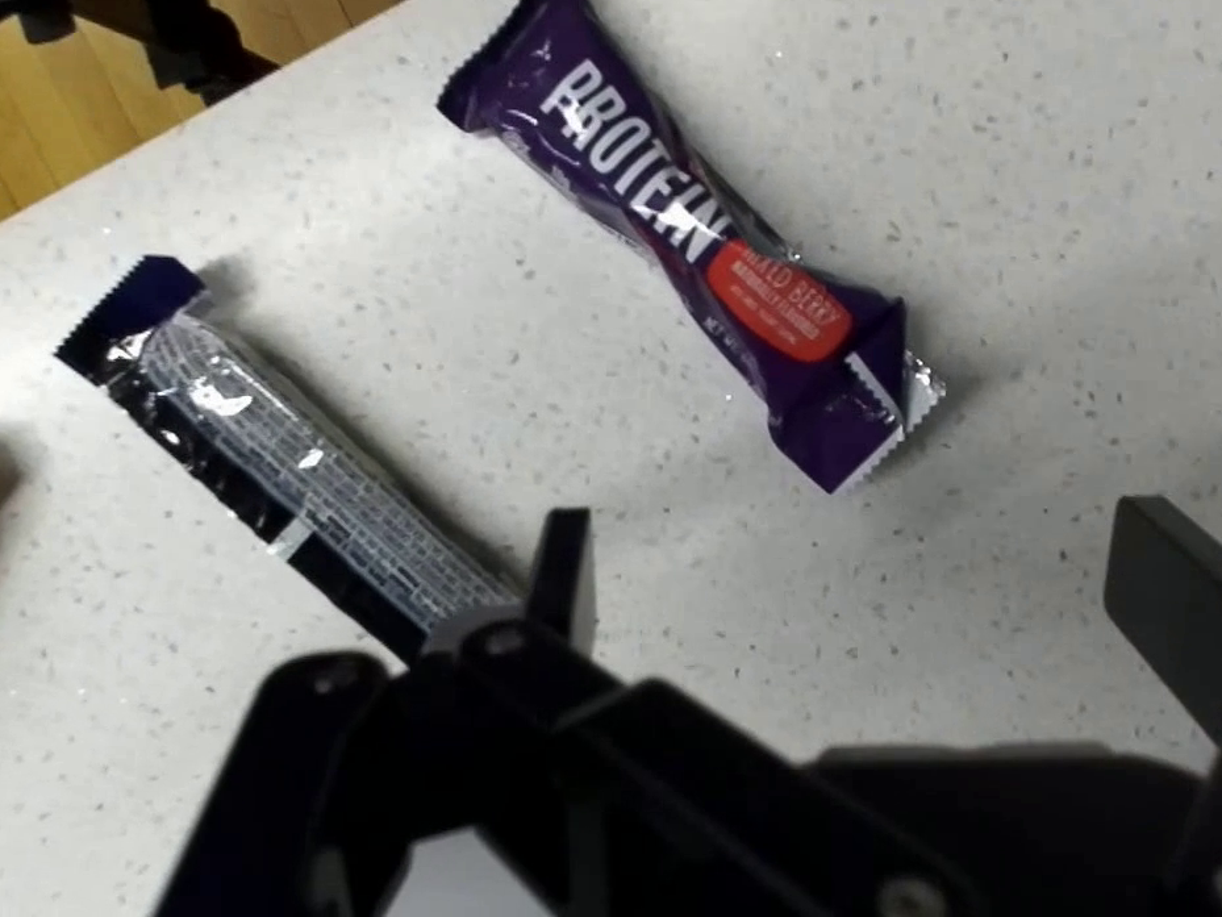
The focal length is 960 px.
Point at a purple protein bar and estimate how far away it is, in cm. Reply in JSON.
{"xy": [664, 219], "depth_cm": 22.9}
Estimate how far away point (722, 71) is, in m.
0.254
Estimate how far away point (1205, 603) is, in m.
0.130
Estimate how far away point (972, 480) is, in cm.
26.7
